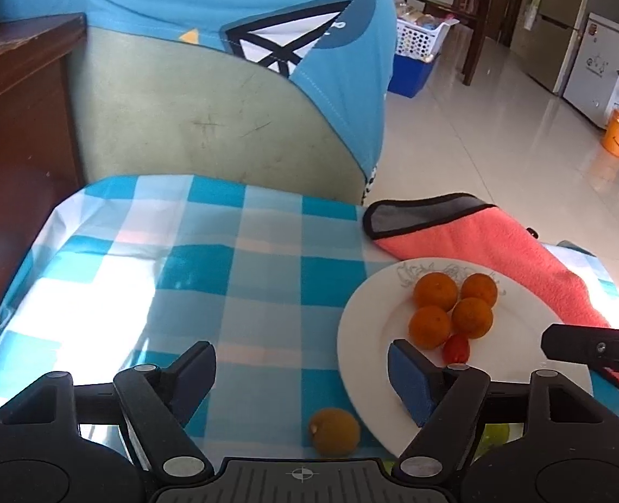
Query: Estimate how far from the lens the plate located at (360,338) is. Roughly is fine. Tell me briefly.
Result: The plate located at (360,338) lies at roughly 27 cm from the camera.
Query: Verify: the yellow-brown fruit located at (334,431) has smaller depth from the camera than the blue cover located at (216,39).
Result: Yes.
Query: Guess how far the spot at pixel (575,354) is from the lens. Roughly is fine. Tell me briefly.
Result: The camera is separated from the spot at pixel (575,354) by 16 cm.
